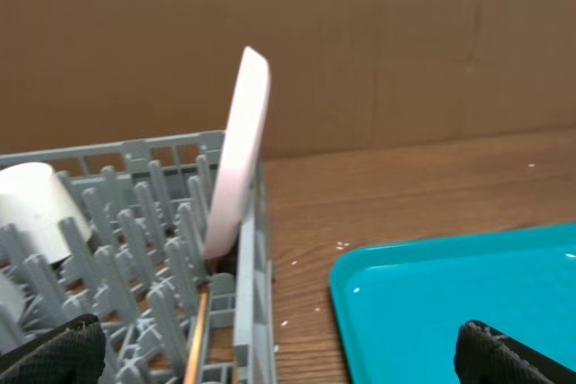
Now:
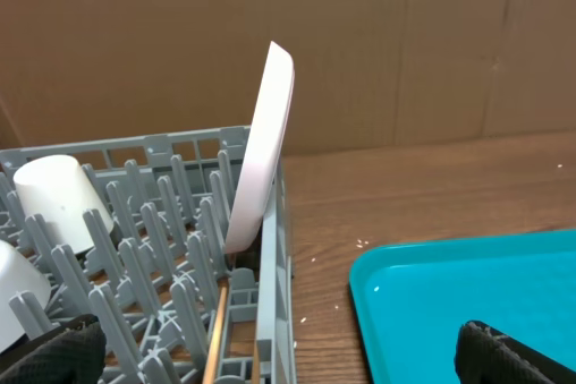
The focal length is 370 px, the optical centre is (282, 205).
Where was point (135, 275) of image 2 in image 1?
[113, 284]
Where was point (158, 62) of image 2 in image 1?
[135, 67]
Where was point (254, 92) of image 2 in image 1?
[233, 96]
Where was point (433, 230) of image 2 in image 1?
[411, 231]
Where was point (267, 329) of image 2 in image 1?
[244, 334]
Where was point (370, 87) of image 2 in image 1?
[348, 91]
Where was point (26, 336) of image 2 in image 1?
out of view
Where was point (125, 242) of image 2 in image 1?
[101, 250]
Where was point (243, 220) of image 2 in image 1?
[221, 224]
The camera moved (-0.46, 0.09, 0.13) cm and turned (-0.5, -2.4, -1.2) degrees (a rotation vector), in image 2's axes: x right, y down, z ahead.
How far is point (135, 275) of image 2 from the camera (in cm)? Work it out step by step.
Same point in image 1: (113, 284)
Lens distortion: small
Corrected for the turn = (113, 284) rotated by (0.5, 2.4, 1.2) degrees = (130, 276)
Shift in x = 130 - 135 = -5 px, too small to triangulate
Depth ≈ 28.5 cm
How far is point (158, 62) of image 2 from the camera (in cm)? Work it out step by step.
Same point in image 1: (135, 67)
Lens distortion: small
Corrected for the turn = (135, 67) rotated by (0.5, 2.4, 1.2) degrees = (155, 63)
Shift in x = 155 - 158 = -3 px, too small to triangulate
Depth ≈ 53.5 cm
